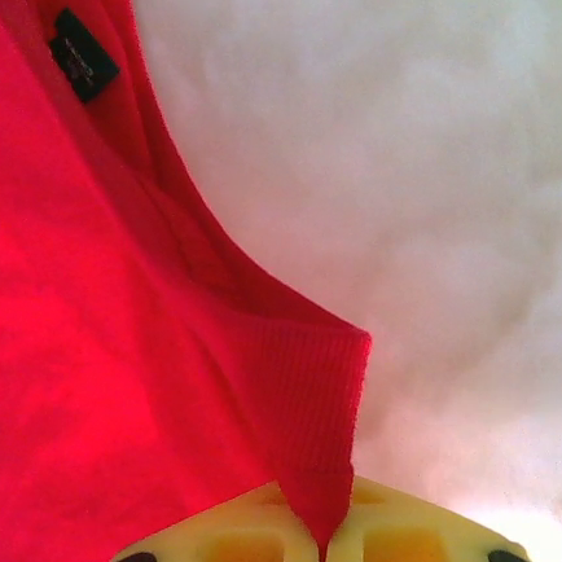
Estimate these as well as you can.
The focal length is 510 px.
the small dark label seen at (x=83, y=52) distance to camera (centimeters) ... 12.1
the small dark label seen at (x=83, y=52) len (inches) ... 0.8
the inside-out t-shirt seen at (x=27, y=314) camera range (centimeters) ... 14.7
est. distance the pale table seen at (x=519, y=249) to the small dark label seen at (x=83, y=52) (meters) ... 0.111
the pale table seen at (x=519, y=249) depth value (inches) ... 4.2
